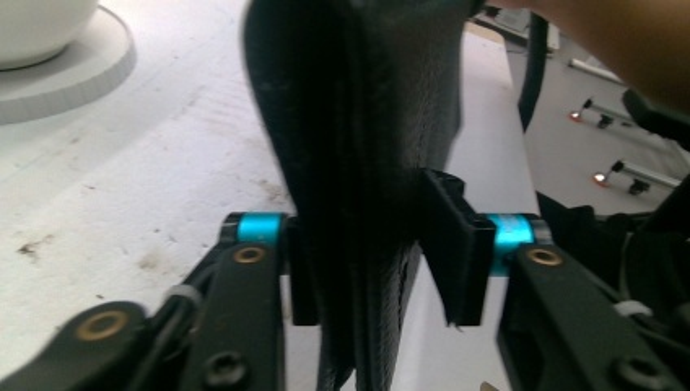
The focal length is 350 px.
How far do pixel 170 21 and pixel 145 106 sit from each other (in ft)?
0.449

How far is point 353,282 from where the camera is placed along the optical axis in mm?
77

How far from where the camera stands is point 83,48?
9.74 inches

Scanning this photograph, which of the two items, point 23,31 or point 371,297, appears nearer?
point 371,297

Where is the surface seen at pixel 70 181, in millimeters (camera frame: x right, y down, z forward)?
(-146, -7, 186)

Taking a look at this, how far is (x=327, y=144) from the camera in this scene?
6.2 cm

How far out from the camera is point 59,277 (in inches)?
5.99

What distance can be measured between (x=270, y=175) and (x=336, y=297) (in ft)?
0.500

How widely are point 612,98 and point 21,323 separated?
2.703 meters

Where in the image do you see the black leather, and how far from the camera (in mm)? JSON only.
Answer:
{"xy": [358, 147], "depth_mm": 62}

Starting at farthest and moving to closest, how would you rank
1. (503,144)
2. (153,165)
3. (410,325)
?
(503,144), (153,165), (410,325)

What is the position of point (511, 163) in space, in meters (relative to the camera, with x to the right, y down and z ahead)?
(0.138, -0.027, 0.292)

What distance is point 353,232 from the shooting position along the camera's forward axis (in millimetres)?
71

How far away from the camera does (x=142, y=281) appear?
0.522 ft

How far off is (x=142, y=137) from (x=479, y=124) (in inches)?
10.75

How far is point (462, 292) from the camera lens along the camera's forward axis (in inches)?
3.11

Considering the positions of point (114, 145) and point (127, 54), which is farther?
point (127, 54)

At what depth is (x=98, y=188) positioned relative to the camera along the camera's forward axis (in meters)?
0.187
